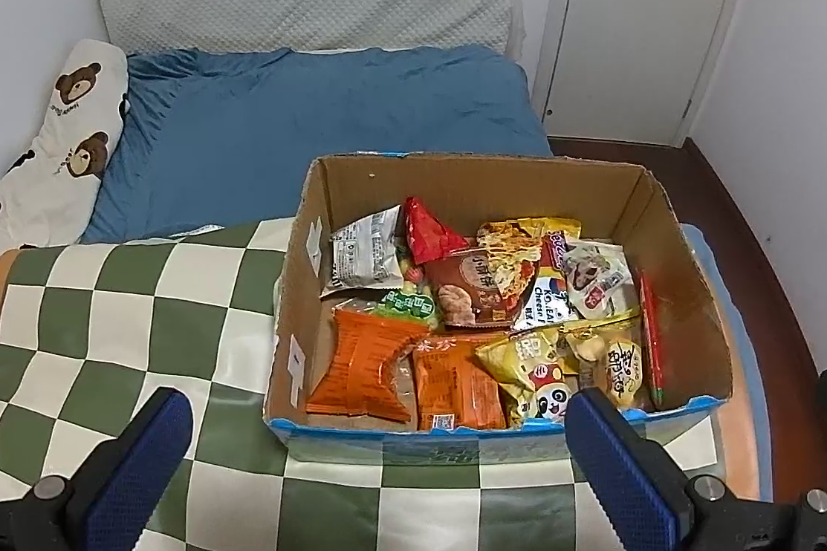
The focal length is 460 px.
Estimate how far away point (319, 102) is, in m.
1.27
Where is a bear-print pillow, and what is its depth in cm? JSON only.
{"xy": [54, 168], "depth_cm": 99.5}
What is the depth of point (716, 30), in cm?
141.3
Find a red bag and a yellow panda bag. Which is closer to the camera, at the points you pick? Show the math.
Red bag: pixel (432, 227), depth ≈ 42.3 cm
Yellow panda bag: pixel (530, 370), depth ≈ 33.9 cm
Depths: 33.9 < 42.3
Closer: yellow panda bag
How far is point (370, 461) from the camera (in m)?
0.33
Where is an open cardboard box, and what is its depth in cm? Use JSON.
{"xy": [681, 272], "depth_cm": 33.9}
